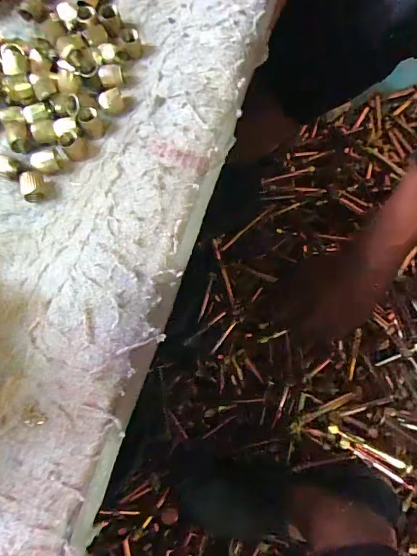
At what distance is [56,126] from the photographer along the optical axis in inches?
8.83

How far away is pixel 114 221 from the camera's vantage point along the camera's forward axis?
207mm

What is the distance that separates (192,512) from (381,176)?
22.50 inches

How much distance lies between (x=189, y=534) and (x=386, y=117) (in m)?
0.776

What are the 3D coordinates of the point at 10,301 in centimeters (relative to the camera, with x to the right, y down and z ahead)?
(-9.7, 1.1, 20.4)

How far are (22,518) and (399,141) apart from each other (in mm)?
786

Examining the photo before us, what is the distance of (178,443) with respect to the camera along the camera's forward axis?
0.566m

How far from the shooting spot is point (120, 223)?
0.208m

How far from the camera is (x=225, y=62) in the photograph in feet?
0.765

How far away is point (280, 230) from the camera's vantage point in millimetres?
633

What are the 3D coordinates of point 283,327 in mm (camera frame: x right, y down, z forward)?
(103, 67, 571)

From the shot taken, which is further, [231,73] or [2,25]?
[2,25]

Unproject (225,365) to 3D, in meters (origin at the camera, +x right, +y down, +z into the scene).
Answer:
(0.024, 0.121, 0.576)

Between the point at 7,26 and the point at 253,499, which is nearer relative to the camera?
the point at 7,26

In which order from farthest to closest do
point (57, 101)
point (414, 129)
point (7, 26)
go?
point (414, 129), point (7, 26), point (57, 101)

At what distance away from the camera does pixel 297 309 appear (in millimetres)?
574

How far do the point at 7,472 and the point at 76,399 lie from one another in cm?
3.9

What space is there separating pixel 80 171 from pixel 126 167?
28 mm

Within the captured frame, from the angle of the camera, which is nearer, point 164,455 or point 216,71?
point 216,71

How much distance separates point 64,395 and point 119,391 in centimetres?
2.4

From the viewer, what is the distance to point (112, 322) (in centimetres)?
19.3

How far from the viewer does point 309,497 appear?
0.537m

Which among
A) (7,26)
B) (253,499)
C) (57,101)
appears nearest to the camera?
(57,101)
